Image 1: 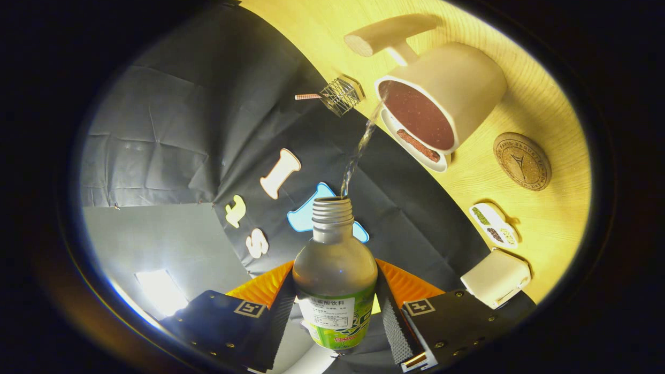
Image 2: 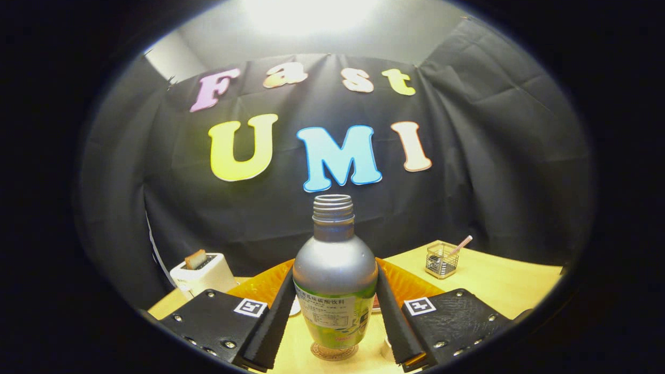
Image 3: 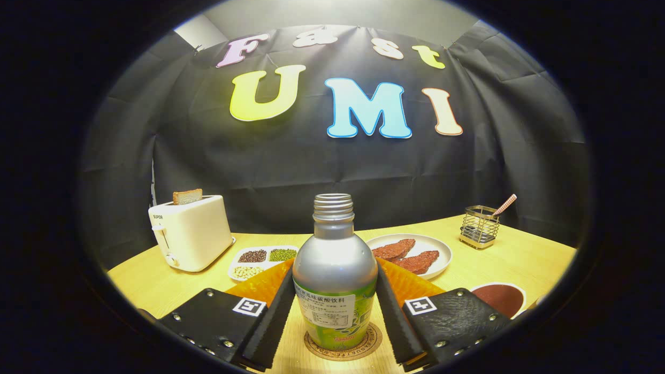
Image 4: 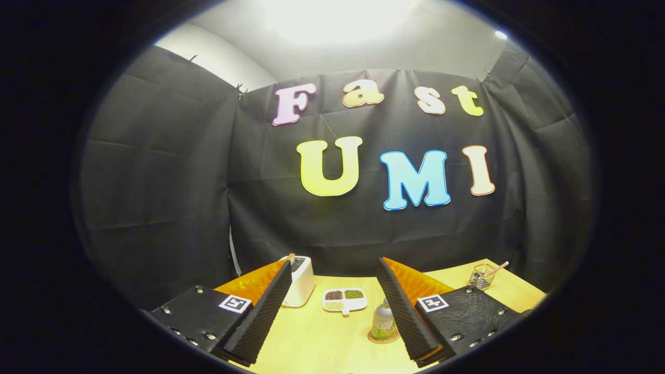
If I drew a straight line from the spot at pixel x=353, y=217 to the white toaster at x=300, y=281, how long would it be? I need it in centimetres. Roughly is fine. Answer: 39
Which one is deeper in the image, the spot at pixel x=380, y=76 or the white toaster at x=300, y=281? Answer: spot at pixel x=380, y=76
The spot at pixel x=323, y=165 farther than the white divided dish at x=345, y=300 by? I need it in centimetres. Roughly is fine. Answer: 36
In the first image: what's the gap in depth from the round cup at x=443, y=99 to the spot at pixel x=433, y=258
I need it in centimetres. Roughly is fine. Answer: 45
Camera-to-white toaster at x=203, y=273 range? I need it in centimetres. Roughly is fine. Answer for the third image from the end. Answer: 29
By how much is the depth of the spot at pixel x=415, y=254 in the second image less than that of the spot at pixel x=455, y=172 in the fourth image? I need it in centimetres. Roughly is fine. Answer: 13
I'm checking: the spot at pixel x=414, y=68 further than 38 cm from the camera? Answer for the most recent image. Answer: yes
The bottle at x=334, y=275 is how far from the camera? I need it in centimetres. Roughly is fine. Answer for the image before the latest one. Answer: 9
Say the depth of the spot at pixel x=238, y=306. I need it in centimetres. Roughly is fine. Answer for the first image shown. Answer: 6
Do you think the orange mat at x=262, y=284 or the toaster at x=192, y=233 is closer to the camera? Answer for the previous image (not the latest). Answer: orange mat
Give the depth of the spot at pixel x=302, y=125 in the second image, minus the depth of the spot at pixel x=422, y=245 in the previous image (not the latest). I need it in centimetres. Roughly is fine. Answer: 33
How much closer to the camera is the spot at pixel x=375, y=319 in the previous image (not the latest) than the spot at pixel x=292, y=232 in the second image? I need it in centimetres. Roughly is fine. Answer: 46
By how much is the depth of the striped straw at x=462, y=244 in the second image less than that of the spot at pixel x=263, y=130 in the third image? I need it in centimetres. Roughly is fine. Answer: 17
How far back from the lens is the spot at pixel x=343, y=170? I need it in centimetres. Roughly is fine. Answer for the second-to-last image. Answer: 57
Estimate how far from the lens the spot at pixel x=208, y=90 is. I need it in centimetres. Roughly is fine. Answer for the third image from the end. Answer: 64
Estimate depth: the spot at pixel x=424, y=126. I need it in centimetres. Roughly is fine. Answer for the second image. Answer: 86
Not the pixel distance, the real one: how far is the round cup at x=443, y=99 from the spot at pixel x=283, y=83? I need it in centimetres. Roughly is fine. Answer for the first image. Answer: 95
